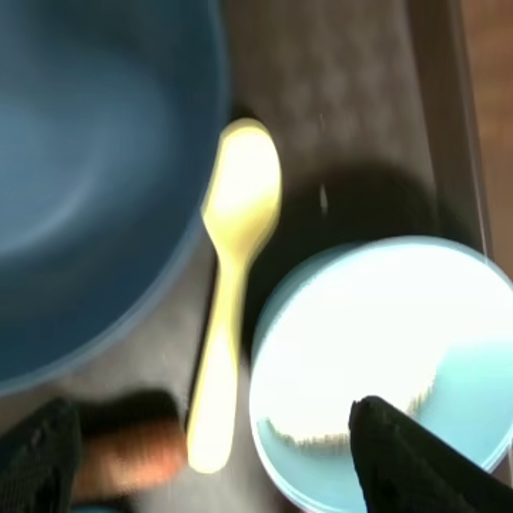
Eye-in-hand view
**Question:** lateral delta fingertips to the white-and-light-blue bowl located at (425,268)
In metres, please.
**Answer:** That's 0.089 metres to the right.

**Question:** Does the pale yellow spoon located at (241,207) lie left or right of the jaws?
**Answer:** Right!

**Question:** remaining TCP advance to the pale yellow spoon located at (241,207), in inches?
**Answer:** Estimated 4.5 inches.

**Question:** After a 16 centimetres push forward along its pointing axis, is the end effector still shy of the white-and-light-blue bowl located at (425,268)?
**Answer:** no

